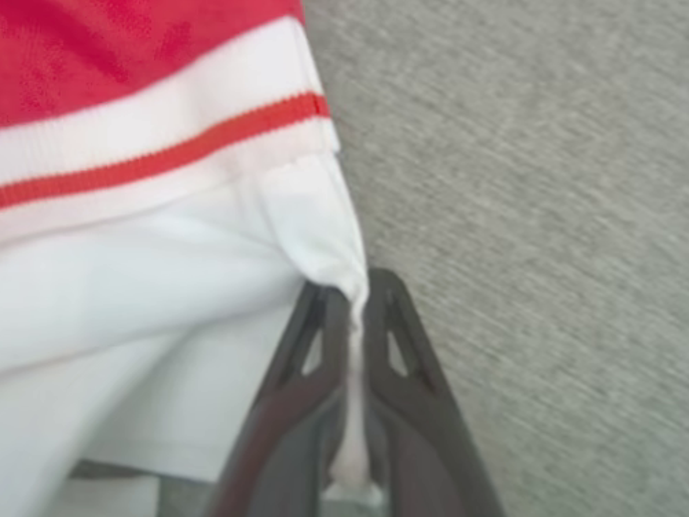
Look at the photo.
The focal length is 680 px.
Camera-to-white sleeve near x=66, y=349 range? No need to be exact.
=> I'd estimate 4 inches.
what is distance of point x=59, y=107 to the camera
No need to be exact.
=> Roughly 4 inches.
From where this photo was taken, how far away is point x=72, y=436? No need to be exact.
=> I'd estimate 4 inches.
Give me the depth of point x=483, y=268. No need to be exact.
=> Depth: 4 inches.
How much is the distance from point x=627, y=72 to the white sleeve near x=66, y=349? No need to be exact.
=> About 4 inches apart.
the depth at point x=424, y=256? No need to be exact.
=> Somewhere near 4 inches.
